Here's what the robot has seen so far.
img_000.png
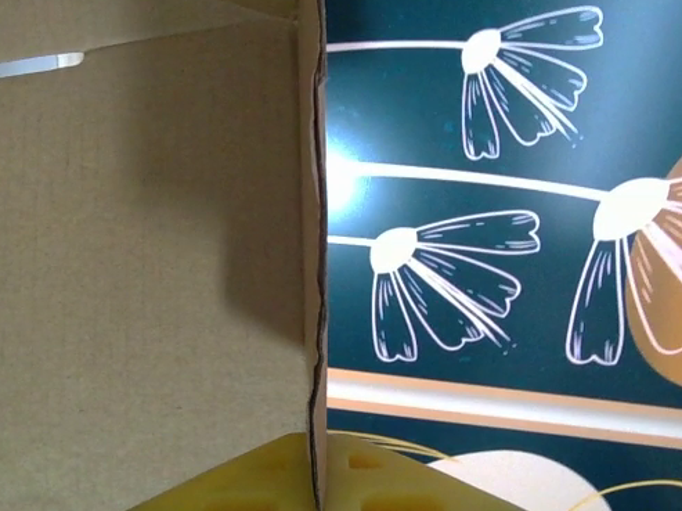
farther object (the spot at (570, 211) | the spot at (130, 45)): The spot at (570, 211).
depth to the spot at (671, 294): 0.435 m.
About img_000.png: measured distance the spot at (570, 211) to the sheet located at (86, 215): 0.363 m.
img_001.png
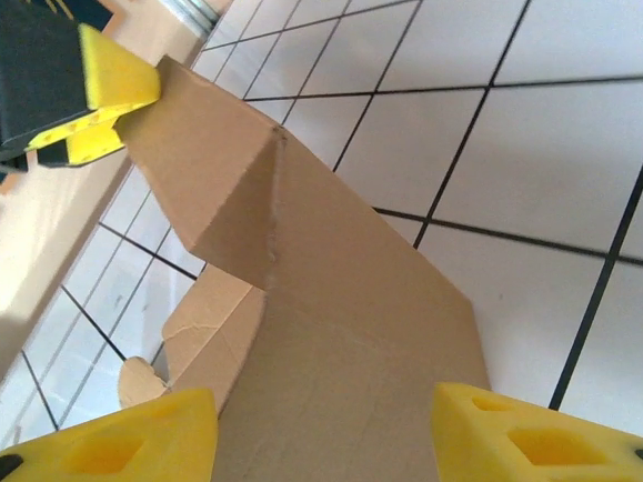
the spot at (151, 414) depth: 0.076 m.
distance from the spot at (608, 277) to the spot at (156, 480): 0.205 m.
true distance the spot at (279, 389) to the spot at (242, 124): 0.086 m.
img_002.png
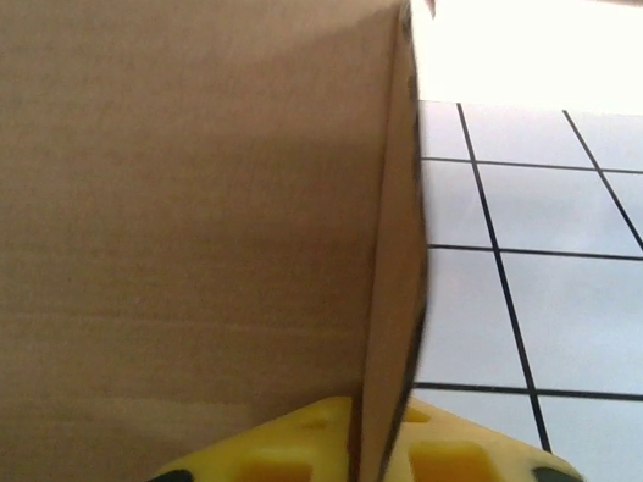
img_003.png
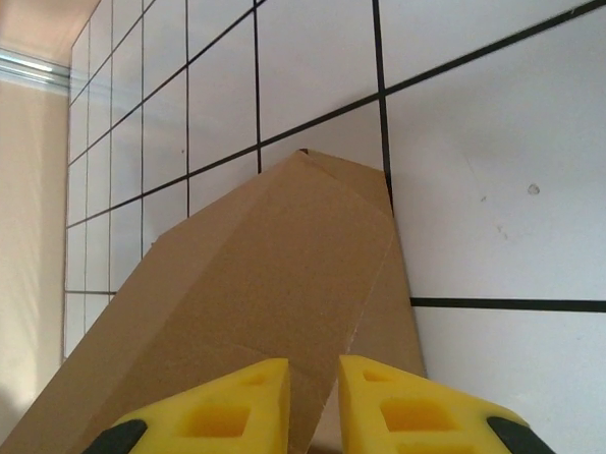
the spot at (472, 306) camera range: 0.159 m.
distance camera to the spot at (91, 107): 0.565 m.
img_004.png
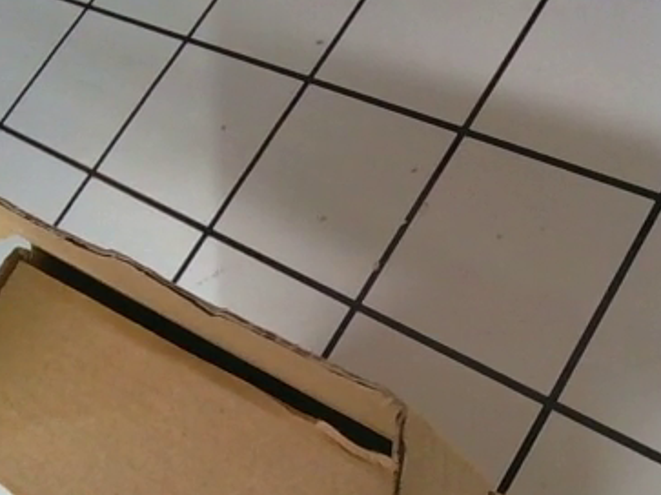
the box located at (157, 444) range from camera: 0.156 m.
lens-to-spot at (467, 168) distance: 0.341 m.
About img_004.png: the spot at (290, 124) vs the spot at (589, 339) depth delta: 0.115 m.
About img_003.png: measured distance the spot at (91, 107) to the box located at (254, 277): 0.554 m.
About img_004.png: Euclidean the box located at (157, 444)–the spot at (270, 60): 0.307 m.
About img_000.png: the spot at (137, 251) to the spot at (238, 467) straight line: 0.060 m.
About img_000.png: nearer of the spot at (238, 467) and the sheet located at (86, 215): The spot at (238, 467).
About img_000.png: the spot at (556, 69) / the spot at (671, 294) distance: 0.202 m.
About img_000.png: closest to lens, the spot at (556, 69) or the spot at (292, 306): The spot at (292, 306).
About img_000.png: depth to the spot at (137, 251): 0.118 m.
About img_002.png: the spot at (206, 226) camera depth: 0.083 m.
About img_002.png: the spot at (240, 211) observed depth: 0.081 m.
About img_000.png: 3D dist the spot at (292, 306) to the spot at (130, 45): 0.073 m.
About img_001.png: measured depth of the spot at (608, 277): 0.198 m.
